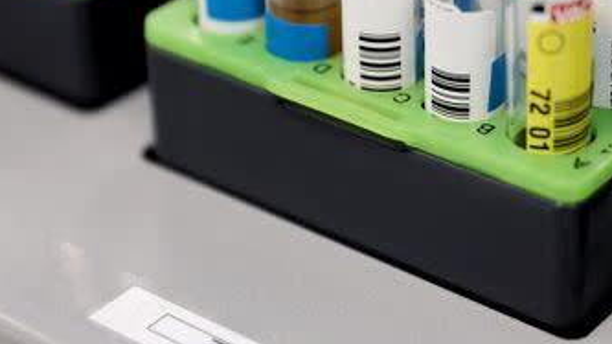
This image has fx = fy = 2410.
- What's the camera depth reading for the test tube rack at pixel (460, 168)? Measure in cm. Answer in JSON.
- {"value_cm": 62.6}
- Quick check: how far is the test tube rack at pixel (460, 168) from the yellow label at pixel (559, 83)? Measure in cm. Answer in JSON.
- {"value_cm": 3.9}
- Please give distance of pixel (48, 263) from pixel (434, 216). Measure in cm. Answer in JSON.
- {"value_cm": 10.7}
- Where along the depth axis is the yellow label at pixel (559, 83), counting from the camera? Measure in cm. Answer in JSON.
- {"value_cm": 60.7}
- Estimate the distance between the camera and pixel (434, 216). Measure in cm. Answer in JSON.
- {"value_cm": 63.9}
- What depth would a depth sensor at the camera report for pixel (471, 249)? Measure in cm. Answer in JSON.
- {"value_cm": 63.5}
